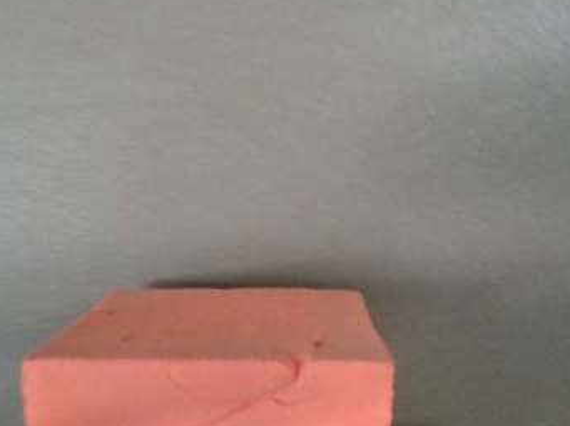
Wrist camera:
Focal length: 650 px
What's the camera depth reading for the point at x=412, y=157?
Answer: 6.4 inches
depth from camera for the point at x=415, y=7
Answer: 6.2 inches
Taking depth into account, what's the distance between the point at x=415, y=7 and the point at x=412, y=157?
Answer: 1.4 inches
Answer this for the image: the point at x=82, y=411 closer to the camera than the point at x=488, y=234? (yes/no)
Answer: Yes
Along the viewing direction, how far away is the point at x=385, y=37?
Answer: 6.3 inches
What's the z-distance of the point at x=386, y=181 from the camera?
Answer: 6.4 inches
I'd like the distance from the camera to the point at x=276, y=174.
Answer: 6.5 inches
